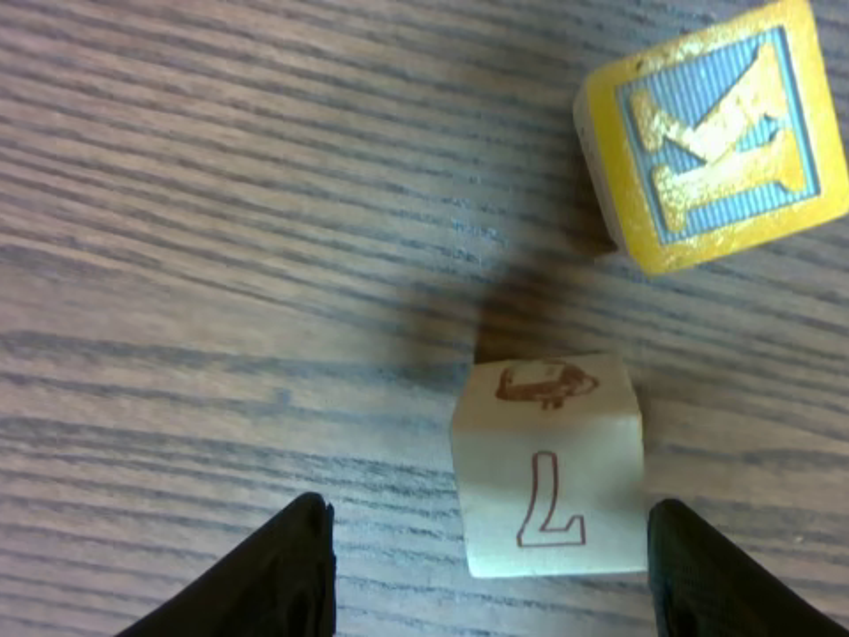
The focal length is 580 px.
With left and right reversed by mistake, which of the cream cube @ x=547, y=436 or the yellow cube @ x=708, y=126 would be picked as 'the one on the left'?
Answer:
the yellow cube
Viewed from the camera, which direction does the yellow cube @ x=708, y=126 move if it trades places with the cream cube @ x=547, y=436: right or left?
Answer:
left
